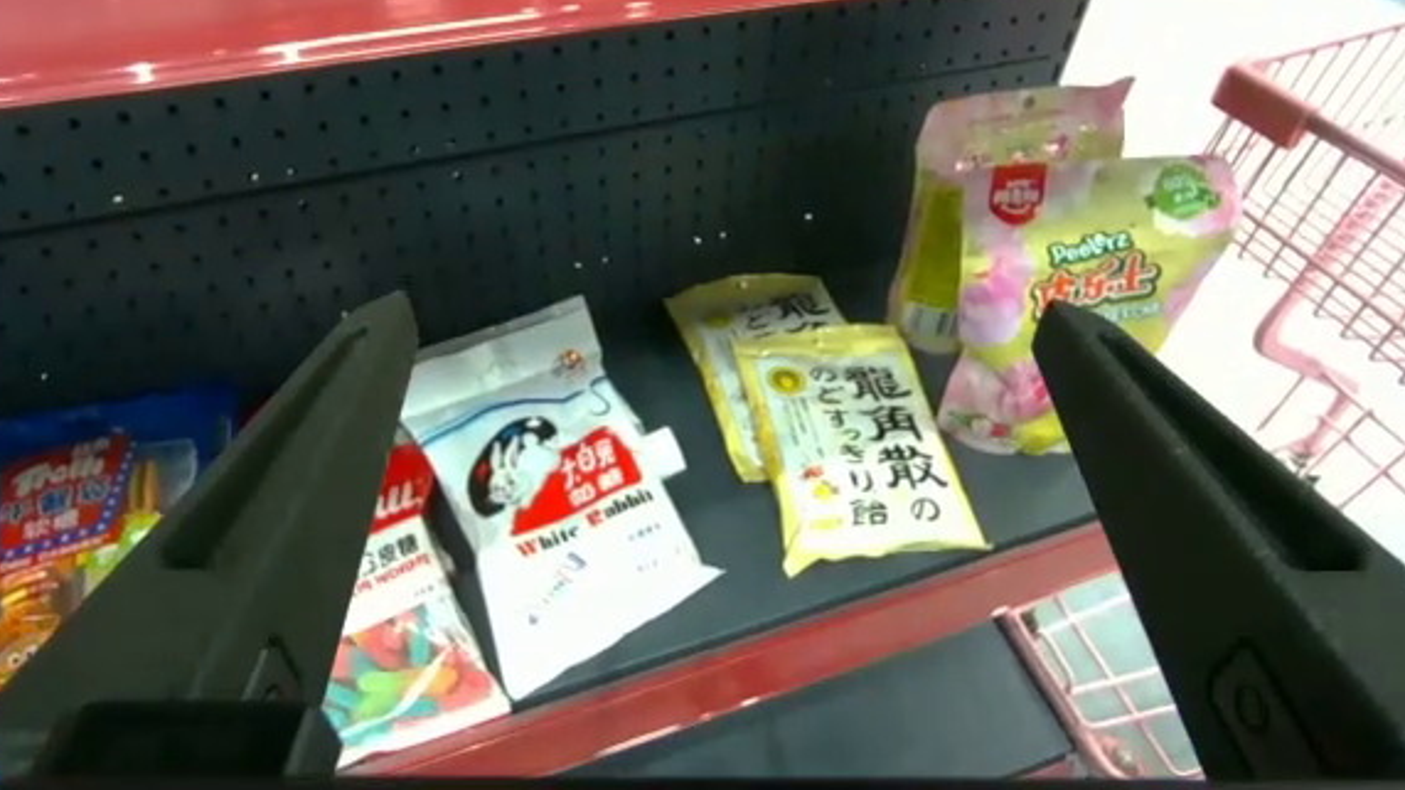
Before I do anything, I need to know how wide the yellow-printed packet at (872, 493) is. approx. 12.5 centimeters
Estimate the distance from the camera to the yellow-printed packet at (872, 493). approx. 52.2 centimeters
